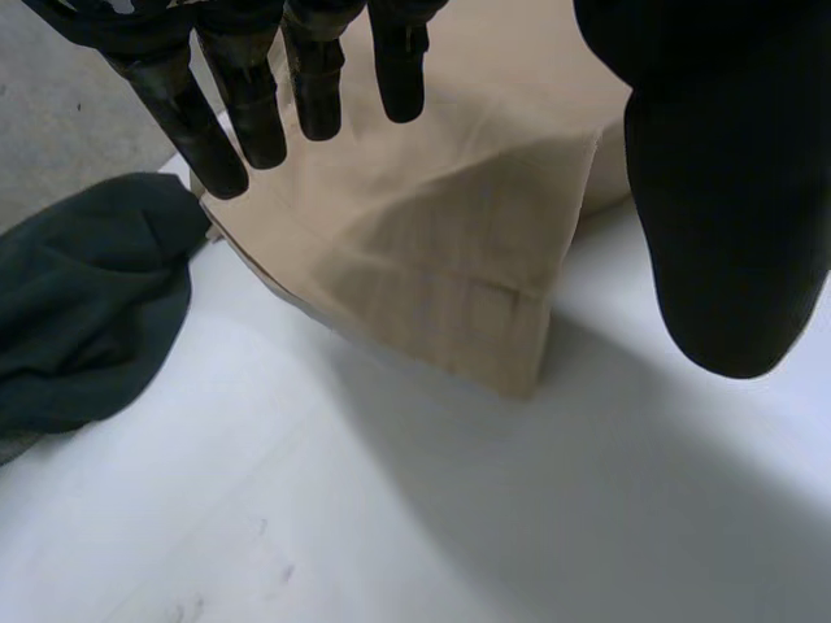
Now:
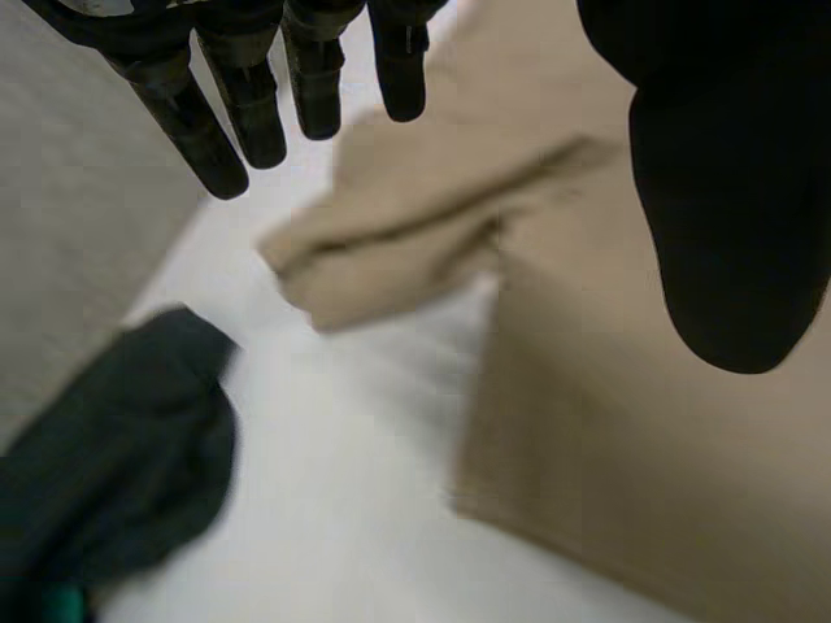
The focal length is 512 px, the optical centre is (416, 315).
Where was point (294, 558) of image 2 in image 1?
[195, 454]
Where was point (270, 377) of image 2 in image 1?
[239, 260]
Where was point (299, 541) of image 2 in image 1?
[207, 436]
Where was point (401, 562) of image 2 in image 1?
[309, 481]
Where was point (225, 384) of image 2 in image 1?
[191, 263]
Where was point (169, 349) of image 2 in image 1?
[135, 205]
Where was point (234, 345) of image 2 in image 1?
[212, 228]
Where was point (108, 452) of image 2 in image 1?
[27, 290]
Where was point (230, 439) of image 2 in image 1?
[176, 317]
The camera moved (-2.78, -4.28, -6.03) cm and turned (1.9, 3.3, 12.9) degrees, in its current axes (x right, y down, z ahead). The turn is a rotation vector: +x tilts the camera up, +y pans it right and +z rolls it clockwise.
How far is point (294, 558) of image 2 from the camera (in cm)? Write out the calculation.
Same point in image 1: (195, 454)
Lens distortion: small
With the camera's turn undone = (195, 454) rotated by (-1.9, -3.3, -12.9) degrees = (197, 527)
Parallax in x = 197 − 294 = -97 px
Pixels from centre = 197 − 416 = -219 px
Depth = (focal length × move right − pixels from centre × move ahead) / parallax = (512 × (-2.78) − (-219) × (-6.03)) / (-97) = (-1423.36 − 1320.57) / (-97) = -2743.93 / (-97) = 28.3 cm
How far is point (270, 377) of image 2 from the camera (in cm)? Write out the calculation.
Same point in image 1: (239, 260)
Lens distortion: small
With the camera's turn undone = (239, 260) rotated by (-1.9, -3.3, -12.9) degrees = (200, 321)
Parallax in x = 200 − 270 = -70 px
Pixels from centre = 200 − 416 = -216 px
Depth = (focal length × move right − pixels from centre × move ahead) / parallax = (512 × (-2.78) − (-216) × (-6.03)) / (-70) = (-1423.36 − 1302.48) / (-70) = -2725.84 / (-70) = 38.9 cm
